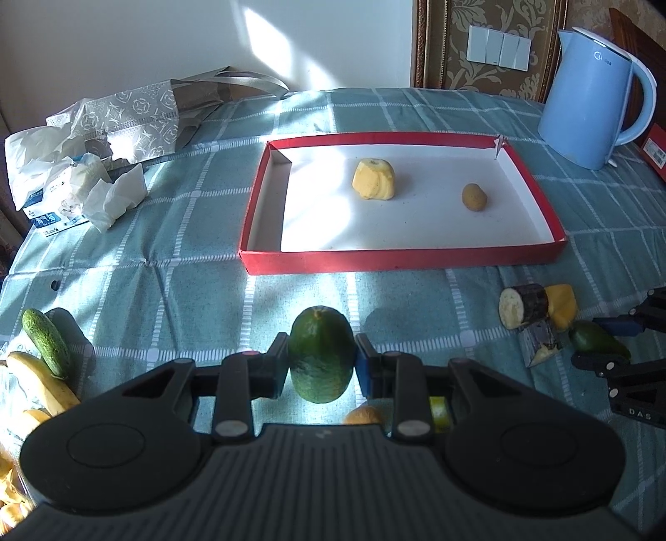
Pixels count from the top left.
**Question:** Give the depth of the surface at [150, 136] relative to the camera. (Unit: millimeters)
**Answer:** Close to 401 mm.

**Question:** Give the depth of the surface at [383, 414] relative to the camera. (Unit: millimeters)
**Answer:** Close to 194 mm.

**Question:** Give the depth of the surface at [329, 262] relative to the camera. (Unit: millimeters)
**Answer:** Close to 258 mm.

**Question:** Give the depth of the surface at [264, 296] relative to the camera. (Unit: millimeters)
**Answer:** Close to 265 mm.

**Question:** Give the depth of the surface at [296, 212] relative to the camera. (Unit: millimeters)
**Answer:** Close to 322 mm.

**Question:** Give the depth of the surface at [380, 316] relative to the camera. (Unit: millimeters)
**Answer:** Close to 247 mm.

